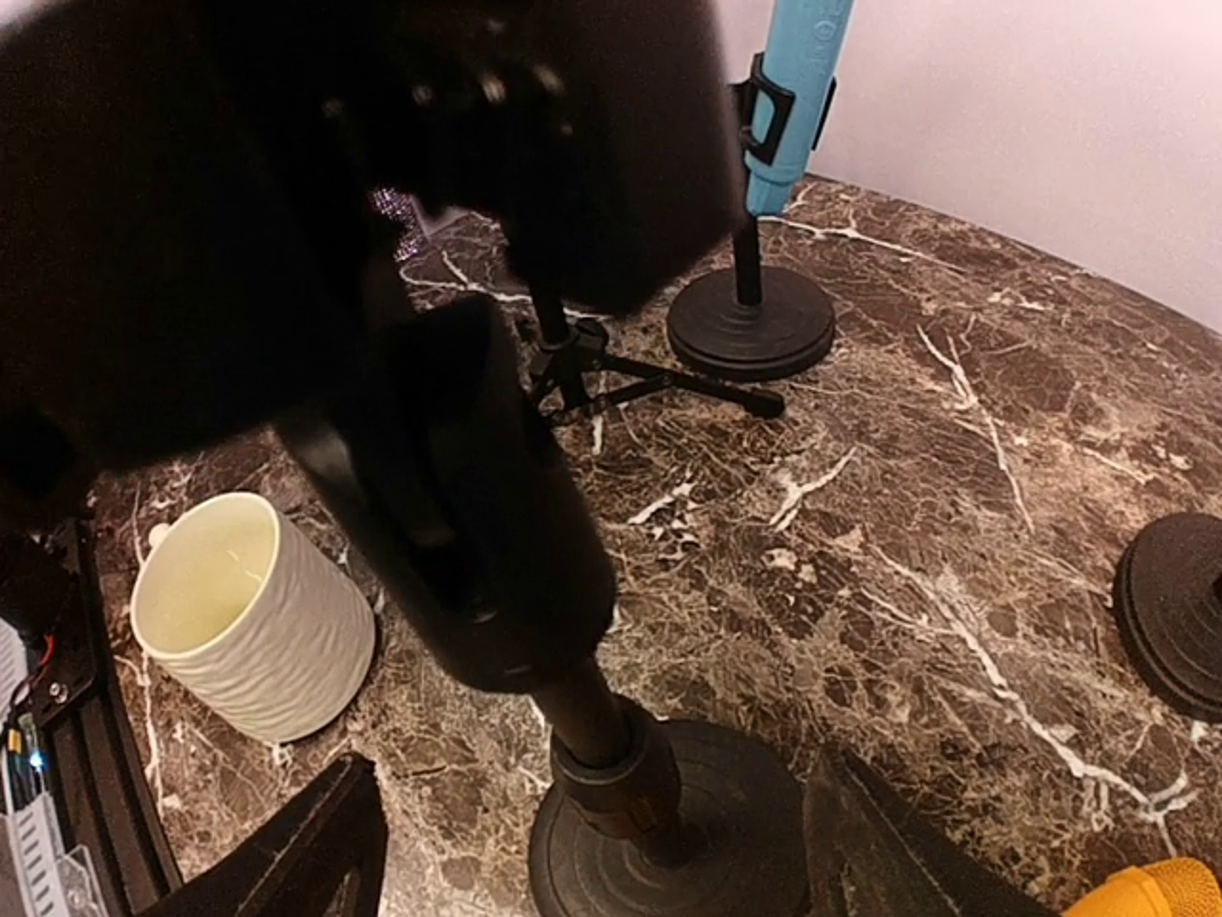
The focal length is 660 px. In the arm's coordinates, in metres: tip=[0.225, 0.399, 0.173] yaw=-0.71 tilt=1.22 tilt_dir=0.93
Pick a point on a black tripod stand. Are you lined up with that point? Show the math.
Black tripod stand: pixel (569, 348)
Spot straight below the gripper: (669, 890)
Offset right in the picture ≈ -0.034 m
Offset up in the picture ≈ 0.266 m
Picture right, in the arm's axes = (cos(yaw), sin(yaw)) = (cos(-0.71), sin(-0.71)) = (0.758, -0.652)
Picture up, in the arm's axes = (-sin(yaw), cos(yaw)) = (0.652, 0.758)
Move = offset right × picture right + offset up × picture up = -0.034 × (0.758, -0.652) + 0.266 × (0.652, 0.758) = (0.148, 0.224) m
Goal = tip + move = (0.225, 0.399) + (0.148, 0.224) = (0.373, 0.623) m
Length of the move = √(0.148² + 0.224²) = 0.268 m
Lined up (within 0.02 m)? 0.268 ≥ 0.02, so no
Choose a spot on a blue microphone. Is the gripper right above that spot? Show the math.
Blue microphone: pixel (808, 27)
Spot straight below the gripper: (669, 890)
Offset right in the picture ≈ 0.100 m
Offset up in the picture ≈ 0.257 m
Picture right, in the arm's axes = (cos(yaw), sin(yaw)) = (cos(-0.71), sin(-0.71)) = (0.758, -0.652)
Picture up, in the arm's axes = (-sin(yaw), cos(yaw)) = (0.652, 0.758)
Move = offset right × picture right + offset up × picture up = 0.100 × (0.758, -0.652) + 0.257 × (0.652, 0.758) = (0.243, 0.130) m
Goal = tip + move = (0.225, 0.399) + (0.243, 0.130) = (0.468, 0.529) m
Length of the move = √(0.243² + 0.130²) = 0.276 m
Lined up (within 0.02 m)? 0.276 ≥ 0.02, so no
